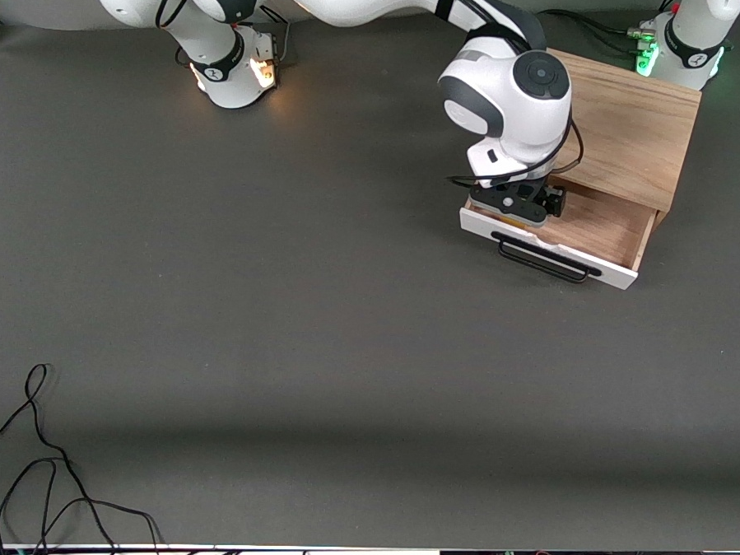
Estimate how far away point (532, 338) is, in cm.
104.9
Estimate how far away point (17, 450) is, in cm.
101.6
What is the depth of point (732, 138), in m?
1.182
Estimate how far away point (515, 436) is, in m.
0.988
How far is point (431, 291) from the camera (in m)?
1.092
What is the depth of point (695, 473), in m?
0.950
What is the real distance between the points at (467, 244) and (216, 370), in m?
0.557
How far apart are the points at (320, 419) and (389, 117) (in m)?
0.676
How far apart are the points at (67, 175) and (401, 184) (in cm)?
76.8
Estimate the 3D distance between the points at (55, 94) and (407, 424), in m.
1.176
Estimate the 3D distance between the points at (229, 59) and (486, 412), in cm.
90.7
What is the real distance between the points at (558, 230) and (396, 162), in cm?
41.1
